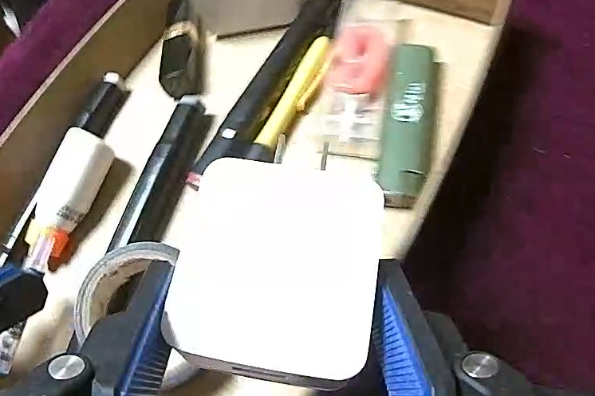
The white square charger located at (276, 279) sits 0.104 m from the camera.
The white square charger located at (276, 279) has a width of 0.044 m.
